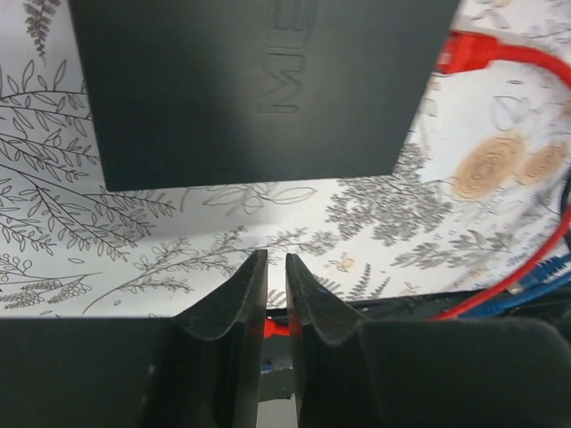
> distance camera the spot at 488,100
Maybe 6.1 inches.
> How far is the spot at 374,19 from where the picture was taken?
Estimated at 3.6 inches.
> Which is nearest the camera out of the spot at 498,201 and the spot at 417,50?
The spot at 417,50 is closer.
